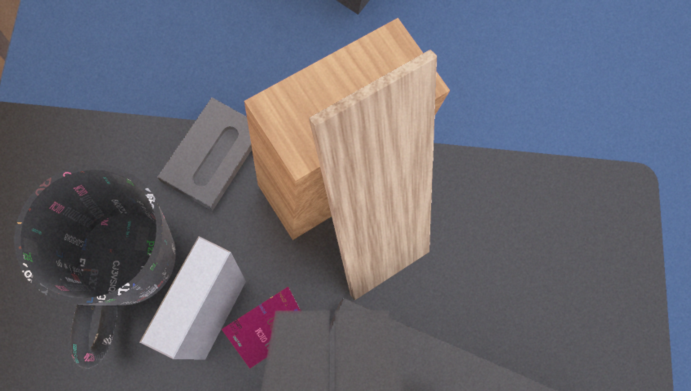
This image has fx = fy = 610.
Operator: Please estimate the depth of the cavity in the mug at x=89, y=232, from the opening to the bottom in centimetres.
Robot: 8.1 centimetres.
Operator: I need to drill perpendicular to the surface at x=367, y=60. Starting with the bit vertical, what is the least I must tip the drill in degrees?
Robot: 0 degrees.
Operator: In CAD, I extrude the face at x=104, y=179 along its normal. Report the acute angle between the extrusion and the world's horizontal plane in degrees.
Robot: 4 degrees.
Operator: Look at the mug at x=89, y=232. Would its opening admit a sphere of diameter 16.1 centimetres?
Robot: No.
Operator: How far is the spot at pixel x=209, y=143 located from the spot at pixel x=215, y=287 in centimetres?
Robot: 15.3 centimetres.
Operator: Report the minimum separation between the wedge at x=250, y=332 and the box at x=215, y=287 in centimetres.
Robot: 0.5 centimetres.
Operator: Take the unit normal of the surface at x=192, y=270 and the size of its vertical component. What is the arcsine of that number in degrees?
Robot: 90 degrees.
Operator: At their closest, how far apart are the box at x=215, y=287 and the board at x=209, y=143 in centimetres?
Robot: 4.3 centimetres.
